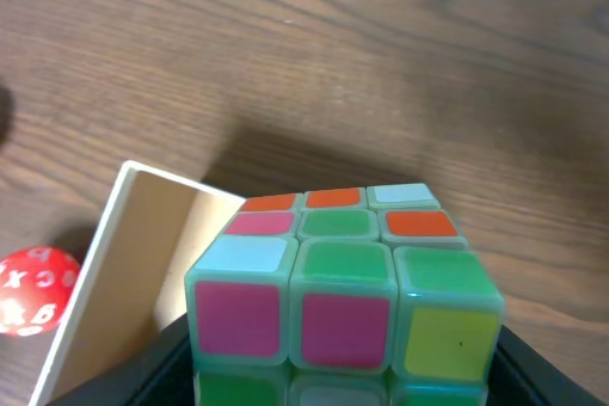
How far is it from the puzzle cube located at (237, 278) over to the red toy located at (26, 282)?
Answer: Straight line: 28.9 centimeters.
